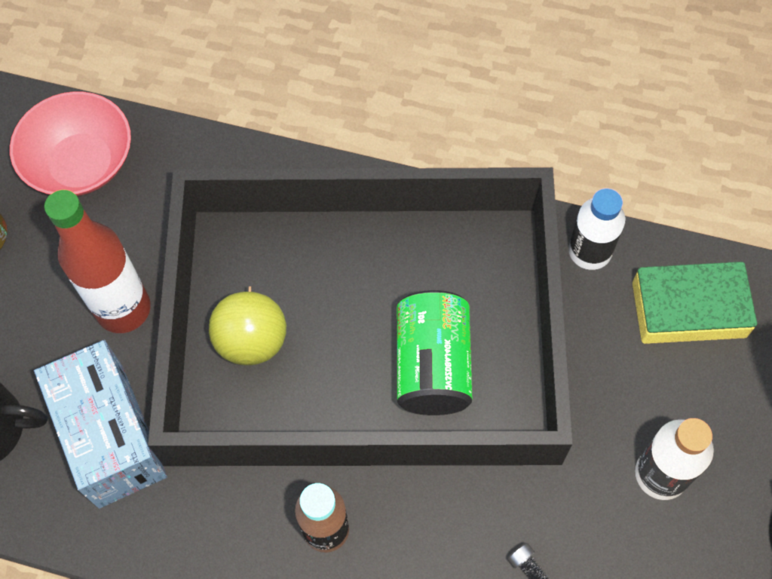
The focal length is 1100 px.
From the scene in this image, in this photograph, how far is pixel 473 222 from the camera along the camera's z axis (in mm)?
1213

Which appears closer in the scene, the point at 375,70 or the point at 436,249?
the point at 436,249

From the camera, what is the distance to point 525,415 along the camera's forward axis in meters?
1.12

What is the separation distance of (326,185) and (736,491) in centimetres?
51.9

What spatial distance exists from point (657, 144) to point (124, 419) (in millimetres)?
1242

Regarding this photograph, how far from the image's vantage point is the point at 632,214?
1.92 meters

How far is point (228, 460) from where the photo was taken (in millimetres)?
1088

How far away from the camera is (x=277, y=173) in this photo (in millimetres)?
1158

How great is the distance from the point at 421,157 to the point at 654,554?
3.428 ft

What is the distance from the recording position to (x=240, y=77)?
204.3 centimetres

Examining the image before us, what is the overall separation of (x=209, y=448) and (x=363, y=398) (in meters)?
0.17

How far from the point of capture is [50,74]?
2052 mm

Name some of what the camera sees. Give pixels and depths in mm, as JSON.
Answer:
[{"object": "bottle", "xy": [597, 230], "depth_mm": 1117}]

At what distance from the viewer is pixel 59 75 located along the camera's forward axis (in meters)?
2.05

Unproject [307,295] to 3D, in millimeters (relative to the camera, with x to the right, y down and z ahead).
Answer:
(-84, 6, 1180)

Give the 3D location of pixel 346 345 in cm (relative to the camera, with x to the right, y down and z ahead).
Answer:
(-4.2, 5.9, 115.6)

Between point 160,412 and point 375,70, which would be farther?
point 375,70
